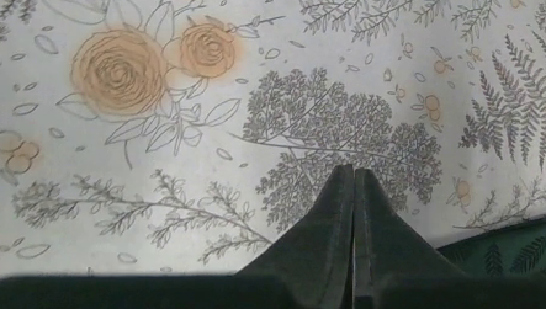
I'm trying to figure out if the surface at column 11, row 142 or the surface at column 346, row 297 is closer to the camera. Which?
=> the surface at column 346, row 297
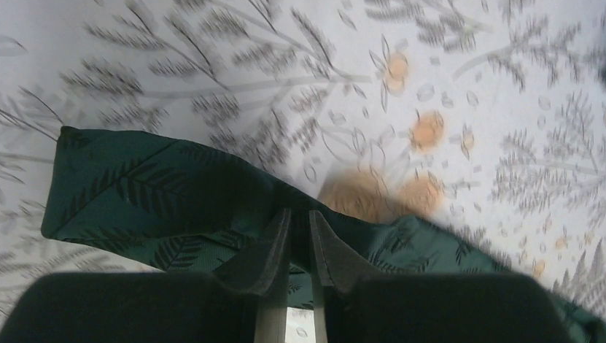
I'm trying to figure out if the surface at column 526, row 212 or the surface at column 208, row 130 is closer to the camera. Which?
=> the surface at column 208, row 130
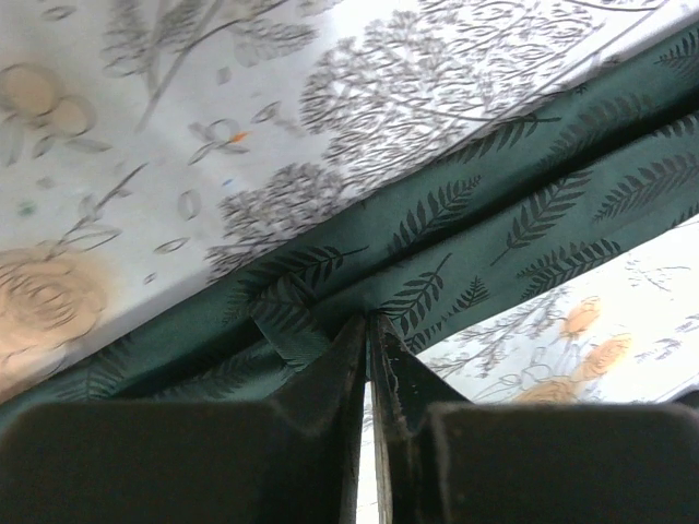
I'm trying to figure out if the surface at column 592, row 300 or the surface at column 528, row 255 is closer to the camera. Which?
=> the surface at column 528, row 255
